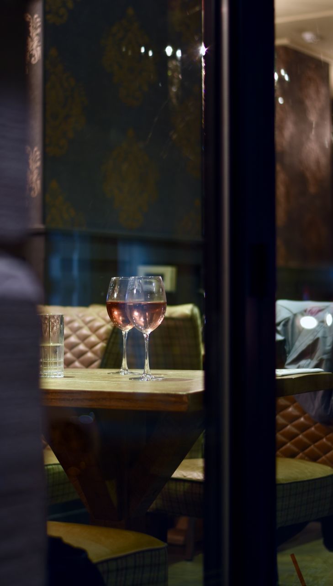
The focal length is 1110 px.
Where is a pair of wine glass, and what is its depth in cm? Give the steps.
Location: (136, 313)
Edges: (134, 276), (140, 380)
Size in the image = √((140 - 134)² + (380 - 276)²) = 104 px
True size ≈ 21.0 cm
Depth = focal length × true size / size in the image = 1110 × 21.0 / 104 = 224.1 cm
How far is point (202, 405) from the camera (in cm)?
187.4
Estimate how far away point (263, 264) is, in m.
1.926
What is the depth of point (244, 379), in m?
1.890
